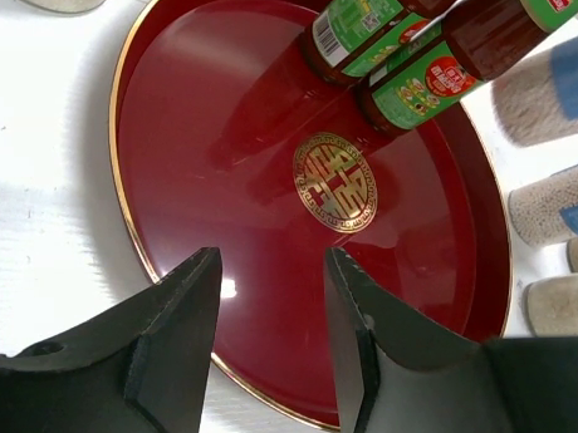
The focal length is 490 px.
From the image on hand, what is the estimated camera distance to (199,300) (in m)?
0.117

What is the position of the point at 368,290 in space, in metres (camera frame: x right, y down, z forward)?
(0.017, 0.016, 0.105)

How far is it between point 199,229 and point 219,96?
0.281 feet

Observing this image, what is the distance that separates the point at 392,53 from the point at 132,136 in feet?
0.592

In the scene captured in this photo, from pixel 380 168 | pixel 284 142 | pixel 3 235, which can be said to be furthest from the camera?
pixel 380 168

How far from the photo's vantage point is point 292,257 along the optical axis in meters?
0.280

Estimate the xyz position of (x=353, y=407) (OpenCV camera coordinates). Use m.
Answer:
(0.011, 0.033, 0.085)

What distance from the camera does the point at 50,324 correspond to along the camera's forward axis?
20.3 cm

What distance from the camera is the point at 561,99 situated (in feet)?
0.895

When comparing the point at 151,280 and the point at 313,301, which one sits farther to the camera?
the point at 313,301

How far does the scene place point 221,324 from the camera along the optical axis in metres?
0.242

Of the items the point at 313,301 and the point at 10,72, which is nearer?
the point at 10,72

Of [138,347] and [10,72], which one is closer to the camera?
[138,347]

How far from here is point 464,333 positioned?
1.122ft

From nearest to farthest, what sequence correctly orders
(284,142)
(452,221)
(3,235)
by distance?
1. (3,235)
2. (284,142)
3. (452,221)

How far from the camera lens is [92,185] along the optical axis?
0.758 ft

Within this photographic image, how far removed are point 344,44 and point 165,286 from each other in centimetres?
25.0

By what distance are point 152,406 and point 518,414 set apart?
6.1 centimetres

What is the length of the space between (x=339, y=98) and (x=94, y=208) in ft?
0.634

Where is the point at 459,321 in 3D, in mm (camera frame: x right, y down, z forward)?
(120, 74, 345)

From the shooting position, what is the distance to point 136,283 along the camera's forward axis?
0.748 feet

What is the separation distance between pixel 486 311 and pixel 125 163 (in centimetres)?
26.4

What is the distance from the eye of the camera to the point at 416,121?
341 millimetres
